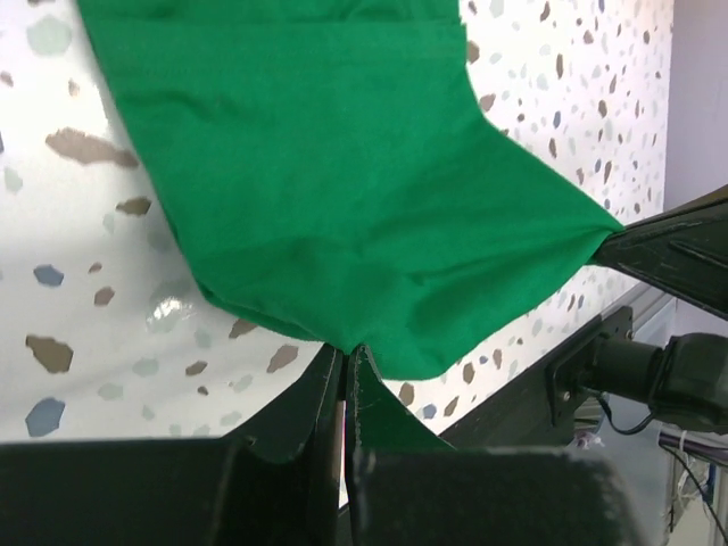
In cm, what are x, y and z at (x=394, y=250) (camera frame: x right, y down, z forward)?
(1.3, -1.4, 24.8)

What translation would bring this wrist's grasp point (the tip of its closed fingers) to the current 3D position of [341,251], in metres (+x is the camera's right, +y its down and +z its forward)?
(-0.008, -0.038, 0.096)

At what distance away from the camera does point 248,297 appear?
0.637 feet

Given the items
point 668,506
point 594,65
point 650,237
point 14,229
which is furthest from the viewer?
point 668,506

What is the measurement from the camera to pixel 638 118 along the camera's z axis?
0.521 m

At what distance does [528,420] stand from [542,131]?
0.270m

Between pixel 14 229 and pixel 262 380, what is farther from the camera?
pixel 262 380

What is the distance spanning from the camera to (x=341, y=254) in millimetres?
243

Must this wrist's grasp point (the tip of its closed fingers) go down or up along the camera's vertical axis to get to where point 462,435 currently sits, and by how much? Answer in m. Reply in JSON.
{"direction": "down", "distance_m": 0.105}

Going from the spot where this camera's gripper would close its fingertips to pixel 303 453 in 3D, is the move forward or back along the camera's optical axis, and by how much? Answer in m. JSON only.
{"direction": "back", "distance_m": 0.089}

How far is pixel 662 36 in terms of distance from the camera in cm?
53.7

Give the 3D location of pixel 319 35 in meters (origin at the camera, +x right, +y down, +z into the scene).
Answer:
(-0.026, -0.122, 0.222)

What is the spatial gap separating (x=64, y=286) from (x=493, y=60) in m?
0.310

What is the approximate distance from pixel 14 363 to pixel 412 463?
0.192m

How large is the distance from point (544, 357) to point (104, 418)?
1.259 feet

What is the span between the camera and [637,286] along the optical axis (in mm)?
585

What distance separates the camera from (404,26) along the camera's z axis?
25.6 cm

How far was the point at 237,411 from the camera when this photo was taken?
0.751 ft

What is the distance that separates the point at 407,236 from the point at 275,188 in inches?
3.08

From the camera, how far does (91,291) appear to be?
179mm

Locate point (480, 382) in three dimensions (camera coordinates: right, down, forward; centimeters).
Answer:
(9.2, 8.9, 37.3)

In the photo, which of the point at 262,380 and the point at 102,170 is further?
the point at 262,380

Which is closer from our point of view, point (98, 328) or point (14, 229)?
point (14, 229)

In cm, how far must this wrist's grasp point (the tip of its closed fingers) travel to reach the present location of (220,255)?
9.2

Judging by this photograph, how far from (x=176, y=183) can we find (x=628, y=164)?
0.517 meters

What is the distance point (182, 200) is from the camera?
19.2 centimetres

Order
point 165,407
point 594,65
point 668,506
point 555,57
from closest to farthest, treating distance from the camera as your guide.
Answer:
point 165,407, point 555,57, point 594,65, point 668,506
